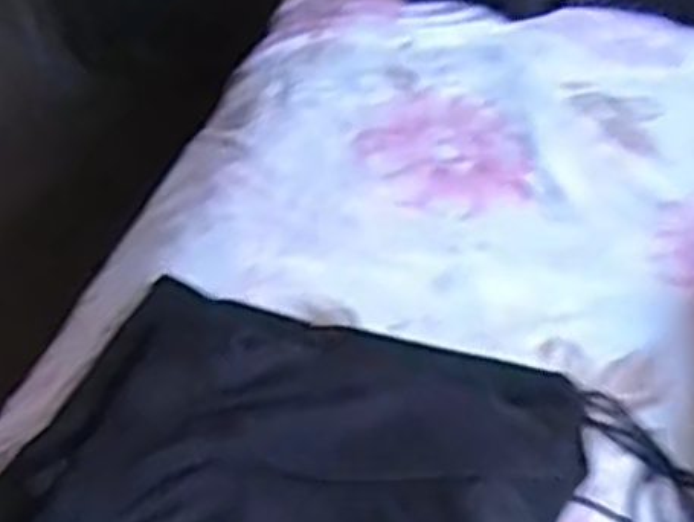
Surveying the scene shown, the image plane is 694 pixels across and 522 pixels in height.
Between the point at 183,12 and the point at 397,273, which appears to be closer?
the point at 397,273

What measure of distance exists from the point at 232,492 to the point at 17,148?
1126 mm

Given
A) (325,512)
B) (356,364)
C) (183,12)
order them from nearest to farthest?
(325,512) → (356,364) → (183,12)

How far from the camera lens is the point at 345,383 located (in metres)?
0.75

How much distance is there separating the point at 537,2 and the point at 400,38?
14.2cm

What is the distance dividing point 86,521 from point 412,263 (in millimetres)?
335

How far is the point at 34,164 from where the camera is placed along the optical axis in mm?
1672

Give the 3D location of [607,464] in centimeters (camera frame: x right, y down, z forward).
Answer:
(18.0, 14.1, 76.1)

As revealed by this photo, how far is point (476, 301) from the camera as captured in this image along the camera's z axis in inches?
33.10

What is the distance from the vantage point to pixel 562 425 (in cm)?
76.8

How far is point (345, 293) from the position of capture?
83.0 cm

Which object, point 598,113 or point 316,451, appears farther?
point 598,113

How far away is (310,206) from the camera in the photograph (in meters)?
0.90

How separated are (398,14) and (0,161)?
862 mm

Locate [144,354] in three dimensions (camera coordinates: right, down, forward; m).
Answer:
(-0.145, 0.067, 0.753)

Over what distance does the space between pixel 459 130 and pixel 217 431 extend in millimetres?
399

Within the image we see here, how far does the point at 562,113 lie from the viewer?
0.98m

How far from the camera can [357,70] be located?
1.01 metres

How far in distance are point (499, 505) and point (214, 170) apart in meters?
0.40

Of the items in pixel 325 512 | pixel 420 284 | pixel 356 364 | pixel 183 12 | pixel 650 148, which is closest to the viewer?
pixel 325 512

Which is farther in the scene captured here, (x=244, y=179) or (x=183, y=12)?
(x=183, y=12)

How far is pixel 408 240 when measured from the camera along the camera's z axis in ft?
2.87

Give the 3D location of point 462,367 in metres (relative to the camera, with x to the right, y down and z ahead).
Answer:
(0.083, 0.076, 0.782)
